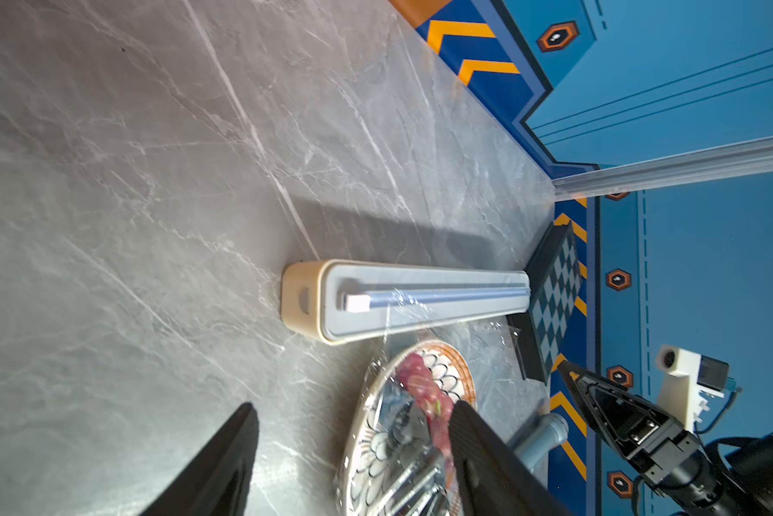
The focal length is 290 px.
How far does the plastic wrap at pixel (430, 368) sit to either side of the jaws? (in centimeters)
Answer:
Right by 7.6 cm.
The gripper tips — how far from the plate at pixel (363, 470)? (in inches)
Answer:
About 7.1 in.
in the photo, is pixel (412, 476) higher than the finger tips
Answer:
No.
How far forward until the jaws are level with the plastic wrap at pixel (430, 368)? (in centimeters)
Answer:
About 15.5 cm.
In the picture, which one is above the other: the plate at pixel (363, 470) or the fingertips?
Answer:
The fingertips.
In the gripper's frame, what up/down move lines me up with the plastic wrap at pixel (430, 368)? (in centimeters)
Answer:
Down by 14.7 cm.
